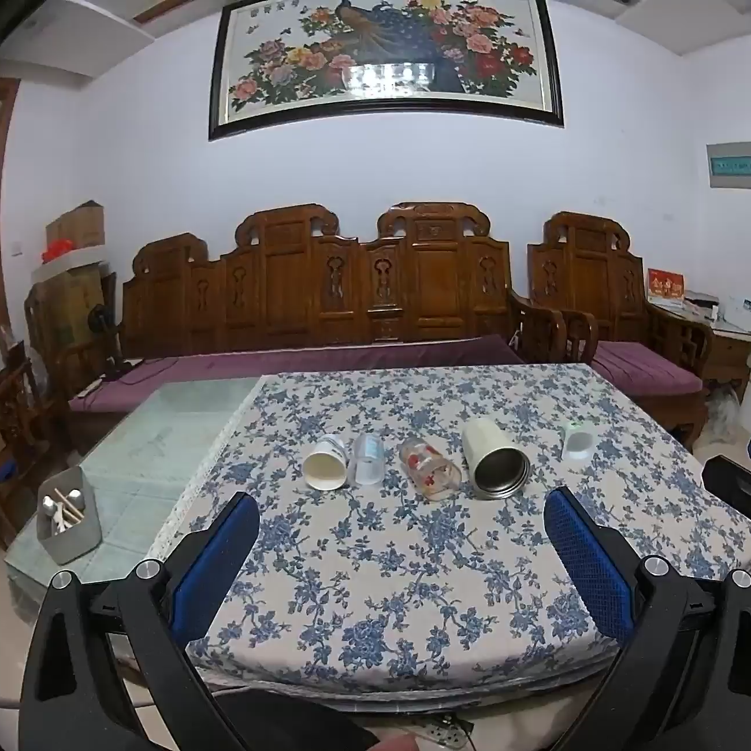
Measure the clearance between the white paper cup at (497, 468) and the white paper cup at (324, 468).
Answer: 7 inches
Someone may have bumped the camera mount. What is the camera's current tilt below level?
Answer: 22°
